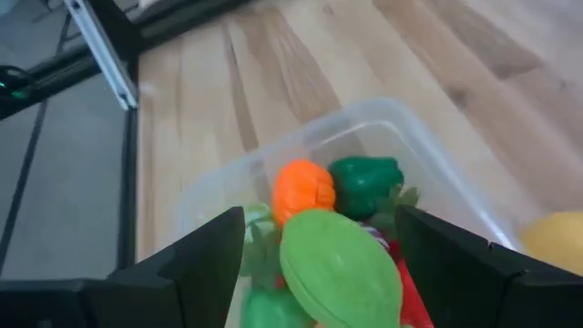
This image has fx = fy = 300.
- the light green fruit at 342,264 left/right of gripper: Right.
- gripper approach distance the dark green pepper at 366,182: 8.2cm.
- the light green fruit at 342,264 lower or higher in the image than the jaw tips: Lower.
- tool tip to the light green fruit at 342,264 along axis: 1.3cm.
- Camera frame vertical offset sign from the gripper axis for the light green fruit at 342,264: Down.
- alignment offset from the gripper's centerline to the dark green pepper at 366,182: Right by 3.8cm and down by 2.2cm.
